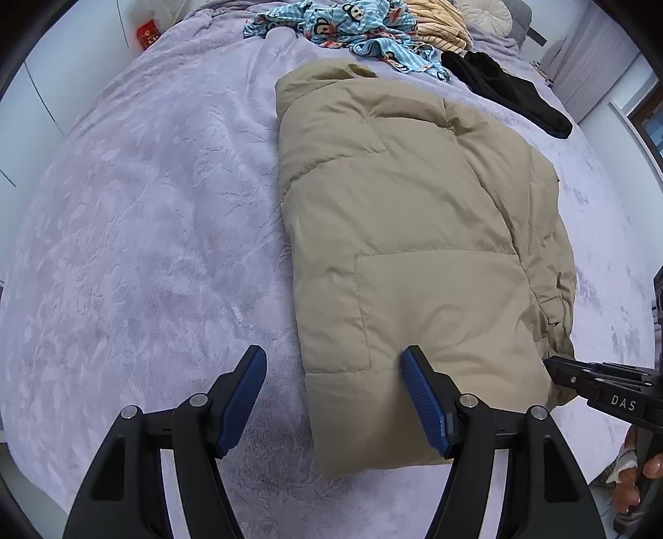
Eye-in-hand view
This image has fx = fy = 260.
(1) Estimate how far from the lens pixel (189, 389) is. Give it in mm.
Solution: 173
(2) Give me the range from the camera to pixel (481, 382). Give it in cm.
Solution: 11.3
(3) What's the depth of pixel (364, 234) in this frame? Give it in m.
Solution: 0.132
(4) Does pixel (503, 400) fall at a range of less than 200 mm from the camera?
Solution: Yes.
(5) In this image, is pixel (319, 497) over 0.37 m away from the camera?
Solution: No.
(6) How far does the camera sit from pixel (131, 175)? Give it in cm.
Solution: 22.4
